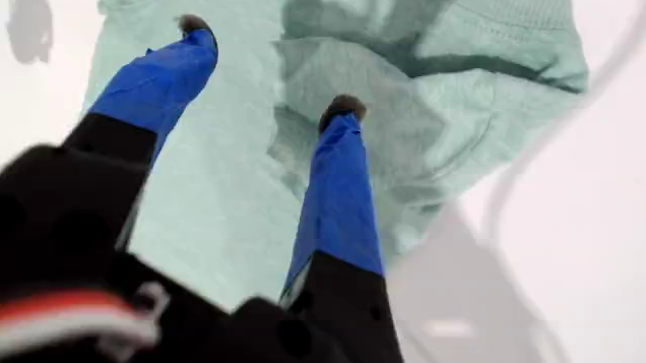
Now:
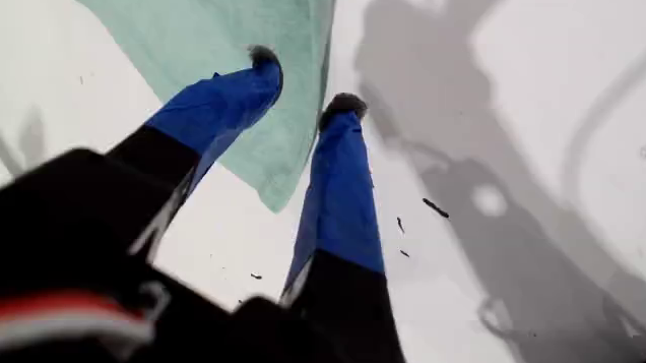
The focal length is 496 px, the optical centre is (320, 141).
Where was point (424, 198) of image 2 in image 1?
out of view
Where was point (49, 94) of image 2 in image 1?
out of view
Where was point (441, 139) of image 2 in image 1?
out of view
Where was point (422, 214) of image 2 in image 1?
out of view
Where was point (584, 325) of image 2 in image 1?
out of view
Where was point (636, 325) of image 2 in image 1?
out of view
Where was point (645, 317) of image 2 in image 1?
out of view
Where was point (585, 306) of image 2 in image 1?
out of view
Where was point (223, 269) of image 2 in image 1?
out of view
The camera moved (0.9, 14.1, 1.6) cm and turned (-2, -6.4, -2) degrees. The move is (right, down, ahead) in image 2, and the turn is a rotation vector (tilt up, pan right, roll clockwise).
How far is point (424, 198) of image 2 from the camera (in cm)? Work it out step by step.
Match in image 1: out of view, so can't triangulate
Depth by eye ≈ 25.4 cm
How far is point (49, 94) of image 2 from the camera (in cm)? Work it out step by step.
Match in image 1: out of view, so can't triangulate
Depth by eye ≈ 46.0 cm
